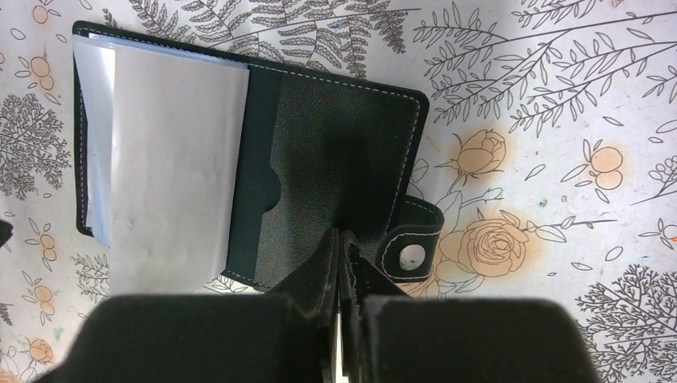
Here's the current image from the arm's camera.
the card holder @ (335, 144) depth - 0.143 m.
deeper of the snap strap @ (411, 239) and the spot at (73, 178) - The spot at (73, 178).
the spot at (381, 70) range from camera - 0.136 m.
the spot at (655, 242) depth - 0.130 m.
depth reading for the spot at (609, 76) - 0.121 m.
